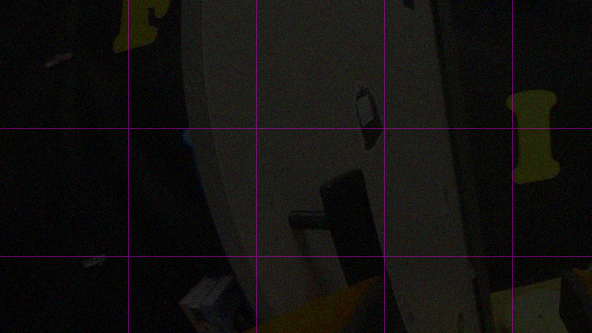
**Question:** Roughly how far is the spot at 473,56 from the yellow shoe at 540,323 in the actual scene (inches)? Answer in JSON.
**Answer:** {"value_in": 27.8}

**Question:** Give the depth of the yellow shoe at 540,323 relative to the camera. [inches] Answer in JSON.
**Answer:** {"value_in": 20.3}

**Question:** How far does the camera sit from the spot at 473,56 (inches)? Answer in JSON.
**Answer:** {"value_in": 30.7}

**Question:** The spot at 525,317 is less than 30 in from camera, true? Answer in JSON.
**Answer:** {"value": true}

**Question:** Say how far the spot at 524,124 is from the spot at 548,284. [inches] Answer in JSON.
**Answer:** {"value_in": 18.9}

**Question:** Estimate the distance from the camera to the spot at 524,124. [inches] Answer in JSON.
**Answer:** {"value_in": 31.0}

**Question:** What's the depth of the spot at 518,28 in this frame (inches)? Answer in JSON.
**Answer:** {"value_in": 29.1}

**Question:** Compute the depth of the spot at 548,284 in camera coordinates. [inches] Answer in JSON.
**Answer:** {"value_in": 28.3}

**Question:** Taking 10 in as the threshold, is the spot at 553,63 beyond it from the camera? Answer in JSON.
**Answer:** {"value": true}

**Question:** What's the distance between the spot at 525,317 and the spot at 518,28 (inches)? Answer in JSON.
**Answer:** {"value_in": 30.6}

